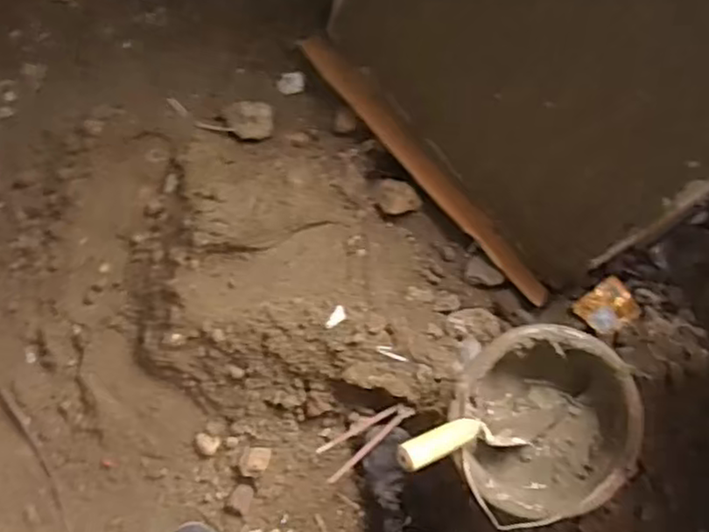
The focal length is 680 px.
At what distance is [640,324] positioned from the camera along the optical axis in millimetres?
1059

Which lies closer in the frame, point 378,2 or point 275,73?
point 378,2

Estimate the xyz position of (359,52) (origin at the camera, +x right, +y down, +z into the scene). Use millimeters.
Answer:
(8, -348, 1111)

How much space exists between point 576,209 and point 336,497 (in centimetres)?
60.4

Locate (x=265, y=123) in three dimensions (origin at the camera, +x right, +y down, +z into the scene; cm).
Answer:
(-15.1, -24.1, 116.0)

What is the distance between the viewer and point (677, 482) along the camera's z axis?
1.099m

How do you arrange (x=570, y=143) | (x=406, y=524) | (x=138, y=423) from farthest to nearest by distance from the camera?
(x=138, y=423) → (x=406, y=524) → (x=570, y=143)

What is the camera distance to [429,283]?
1.110 metres

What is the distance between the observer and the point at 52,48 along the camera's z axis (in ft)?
3.952

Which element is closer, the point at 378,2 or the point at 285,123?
the point at 378,2

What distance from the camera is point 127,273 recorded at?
45.03 inches

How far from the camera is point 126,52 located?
3.878 ft

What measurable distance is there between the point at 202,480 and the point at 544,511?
1.832ft

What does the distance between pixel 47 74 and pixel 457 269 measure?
2.607 feet

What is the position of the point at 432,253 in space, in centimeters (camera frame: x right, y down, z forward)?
(12.8, -2.1, 111.8)

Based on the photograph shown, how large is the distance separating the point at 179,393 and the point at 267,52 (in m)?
0.601

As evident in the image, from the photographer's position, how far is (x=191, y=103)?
3.818 feet

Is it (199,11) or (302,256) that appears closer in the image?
(302,256)

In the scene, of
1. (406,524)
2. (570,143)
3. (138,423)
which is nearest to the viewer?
(570,143)

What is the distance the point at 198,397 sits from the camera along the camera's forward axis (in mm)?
1113

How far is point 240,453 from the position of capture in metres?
1.122

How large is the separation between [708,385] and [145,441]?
3.031 ft

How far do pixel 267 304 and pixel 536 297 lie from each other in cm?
42.4
